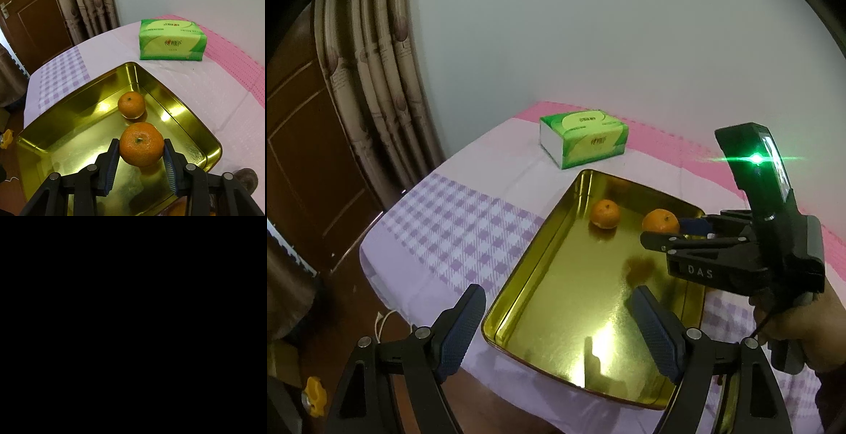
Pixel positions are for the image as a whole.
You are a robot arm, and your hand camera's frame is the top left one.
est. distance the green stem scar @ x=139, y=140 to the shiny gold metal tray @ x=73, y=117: 0.141m.
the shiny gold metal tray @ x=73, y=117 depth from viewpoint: 0.200m.
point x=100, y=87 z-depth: 0.191m.
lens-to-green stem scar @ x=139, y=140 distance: 0.102m.
